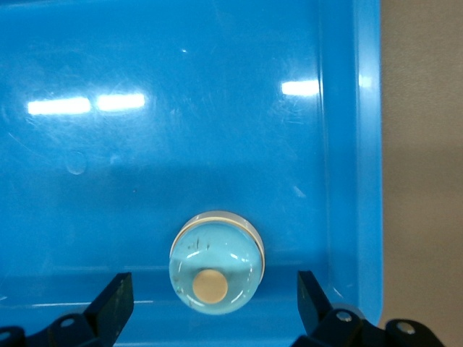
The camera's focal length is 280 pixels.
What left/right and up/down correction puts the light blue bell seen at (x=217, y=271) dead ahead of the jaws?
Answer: 0.1 inches right, 0.2 inches up
